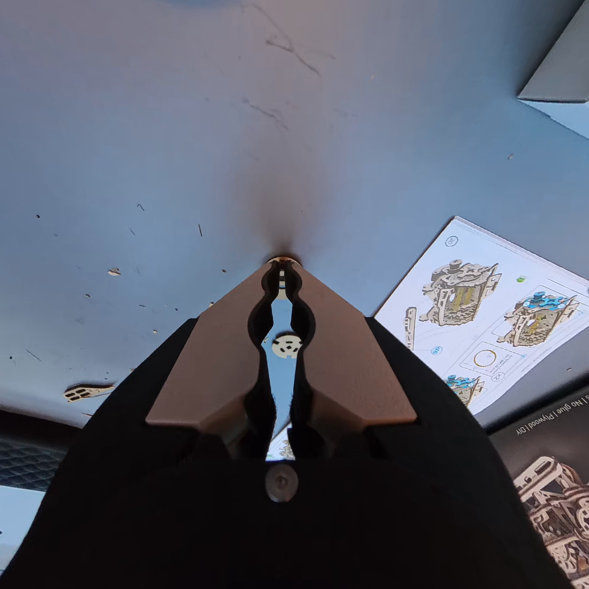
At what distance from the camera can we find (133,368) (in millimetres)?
214

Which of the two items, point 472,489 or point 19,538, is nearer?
point 472,489

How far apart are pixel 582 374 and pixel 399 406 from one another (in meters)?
0.267

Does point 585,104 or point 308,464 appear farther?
point 585,104

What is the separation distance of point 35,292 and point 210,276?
0.361 feet

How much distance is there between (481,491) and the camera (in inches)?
2.14

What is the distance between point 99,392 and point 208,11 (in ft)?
0.848

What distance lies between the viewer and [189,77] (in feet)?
0.354

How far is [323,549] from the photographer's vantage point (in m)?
0.044

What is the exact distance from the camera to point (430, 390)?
0.073m

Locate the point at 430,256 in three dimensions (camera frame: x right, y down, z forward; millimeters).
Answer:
(78, -23, 162)

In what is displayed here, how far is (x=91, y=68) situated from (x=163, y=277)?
0.099m

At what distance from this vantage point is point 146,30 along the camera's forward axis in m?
0.099

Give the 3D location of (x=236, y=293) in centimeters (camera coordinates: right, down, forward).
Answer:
(-2.2, -0.1, 10.8)

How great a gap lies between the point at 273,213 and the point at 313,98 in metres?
0.053

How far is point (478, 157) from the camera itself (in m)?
0.131

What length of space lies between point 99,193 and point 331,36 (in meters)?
0.123

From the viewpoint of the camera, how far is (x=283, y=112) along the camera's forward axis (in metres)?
0.117

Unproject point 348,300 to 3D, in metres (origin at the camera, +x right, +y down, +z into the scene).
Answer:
(0.034, 0.003, 0.180)

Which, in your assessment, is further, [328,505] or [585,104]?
[585,104]

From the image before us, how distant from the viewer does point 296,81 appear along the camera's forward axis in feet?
0.363

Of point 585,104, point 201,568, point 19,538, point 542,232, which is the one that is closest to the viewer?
point 201,568

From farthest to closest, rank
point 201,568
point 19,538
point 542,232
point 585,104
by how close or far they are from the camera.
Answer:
1. point 19,538
2. point 542,232
3. point 585,104
4. point 201,568
